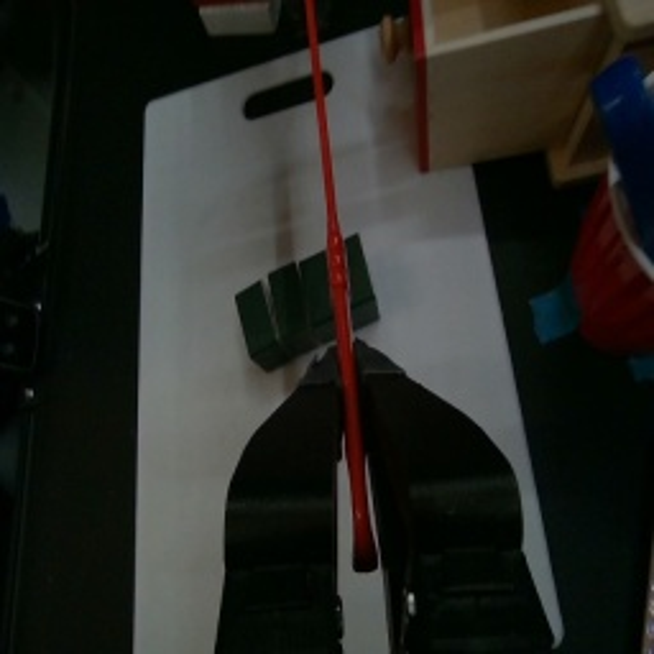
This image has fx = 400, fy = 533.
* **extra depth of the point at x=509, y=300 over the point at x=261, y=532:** 19.0 centimetres
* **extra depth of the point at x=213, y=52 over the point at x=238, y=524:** 27.1 centimetres
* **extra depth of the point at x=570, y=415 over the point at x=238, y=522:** 17.2 centimetres
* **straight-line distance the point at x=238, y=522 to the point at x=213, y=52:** 34.9 centimetres
